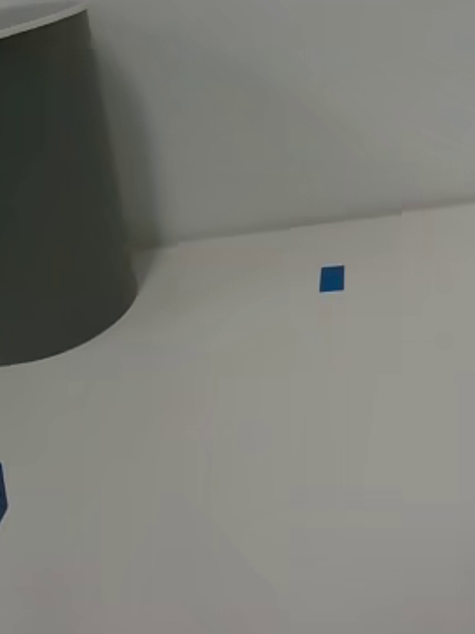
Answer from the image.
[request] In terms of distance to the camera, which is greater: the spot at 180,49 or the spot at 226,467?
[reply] The spot at 180,49.
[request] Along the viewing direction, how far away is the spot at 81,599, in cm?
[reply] 32.9 cm.
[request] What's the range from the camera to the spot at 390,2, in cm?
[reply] 52.0 cm.
